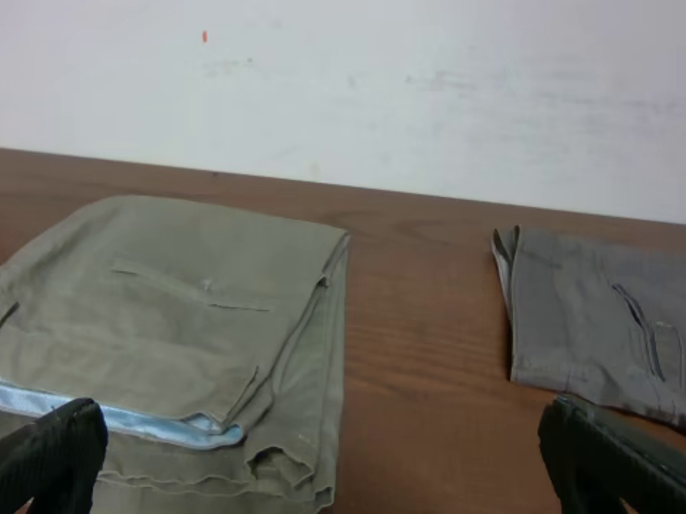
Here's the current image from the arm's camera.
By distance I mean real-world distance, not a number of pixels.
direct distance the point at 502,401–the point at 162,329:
237 millimetres.
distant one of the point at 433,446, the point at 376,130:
The point at 376,130.
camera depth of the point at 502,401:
324 millimetres.
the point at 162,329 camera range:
305 millimetres.
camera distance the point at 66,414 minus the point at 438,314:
-318 millimetres.
